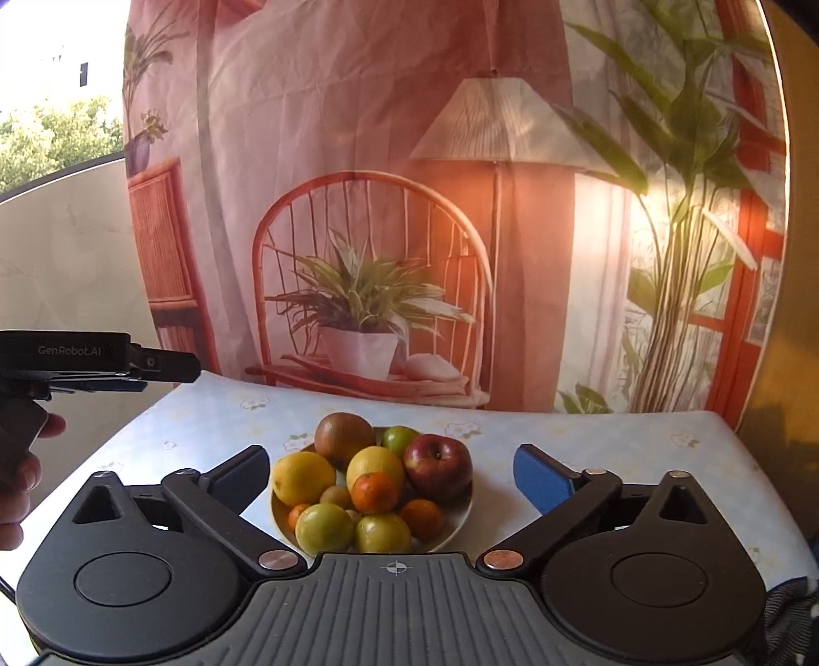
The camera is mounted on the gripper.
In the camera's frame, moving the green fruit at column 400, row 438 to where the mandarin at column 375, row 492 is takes 22 millimetres to the left, 26 millimetres down and 96 millimetres back.
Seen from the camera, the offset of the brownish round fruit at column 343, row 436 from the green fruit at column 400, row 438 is 58 millimetres to the left, 5 millimetres up and 13 millimetres back.
